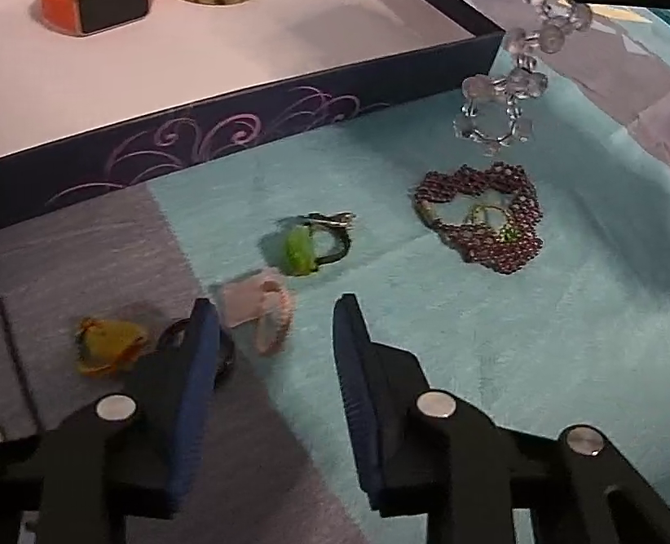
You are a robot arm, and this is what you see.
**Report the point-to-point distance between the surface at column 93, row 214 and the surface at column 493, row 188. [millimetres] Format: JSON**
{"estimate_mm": 160}

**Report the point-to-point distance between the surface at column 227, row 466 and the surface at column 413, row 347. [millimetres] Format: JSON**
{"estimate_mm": 68}

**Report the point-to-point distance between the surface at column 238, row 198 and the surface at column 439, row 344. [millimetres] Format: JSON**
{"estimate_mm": 87}

